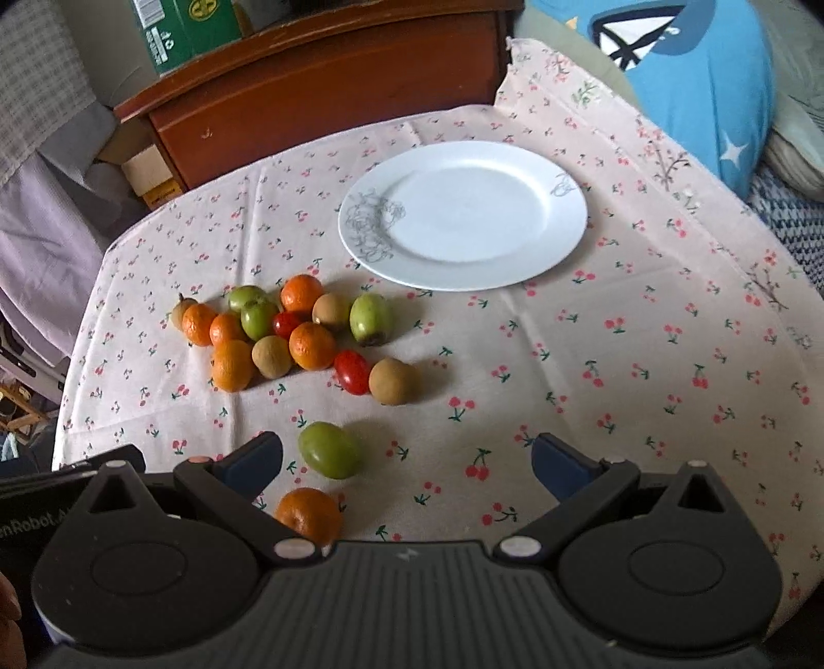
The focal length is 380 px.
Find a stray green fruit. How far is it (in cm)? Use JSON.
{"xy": [330, 448], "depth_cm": 19.0}
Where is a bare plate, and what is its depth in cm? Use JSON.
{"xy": [463, 215], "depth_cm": 30.1}
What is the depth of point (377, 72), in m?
0.365
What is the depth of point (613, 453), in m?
0.180
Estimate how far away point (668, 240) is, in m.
0.245
